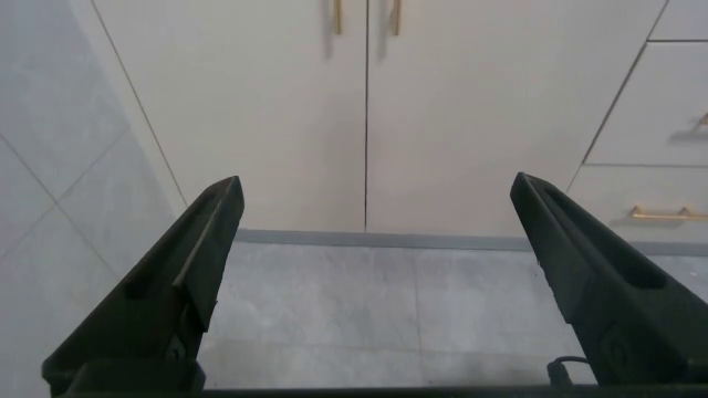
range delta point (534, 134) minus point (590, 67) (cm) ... 8.8
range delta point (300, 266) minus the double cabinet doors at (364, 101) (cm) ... 29.0
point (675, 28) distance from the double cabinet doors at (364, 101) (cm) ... 47.8
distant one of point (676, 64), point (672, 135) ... point (672, 135)
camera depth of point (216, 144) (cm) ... 68.3
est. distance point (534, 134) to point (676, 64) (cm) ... 22.6
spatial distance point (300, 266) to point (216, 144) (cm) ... 37.3
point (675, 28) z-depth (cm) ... 52.1
